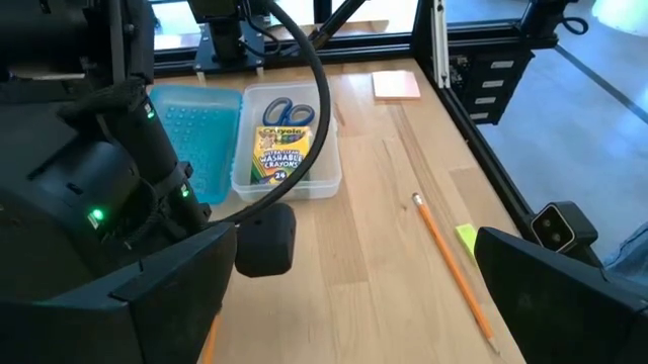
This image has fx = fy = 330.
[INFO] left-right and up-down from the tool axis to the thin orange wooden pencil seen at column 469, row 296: right by 0.13 m and down by 0.16 m
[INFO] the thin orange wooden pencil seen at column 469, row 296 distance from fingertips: 0.27 m
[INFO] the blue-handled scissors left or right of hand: left
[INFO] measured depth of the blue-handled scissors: 0.51 m
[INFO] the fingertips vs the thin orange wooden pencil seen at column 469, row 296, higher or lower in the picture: higher
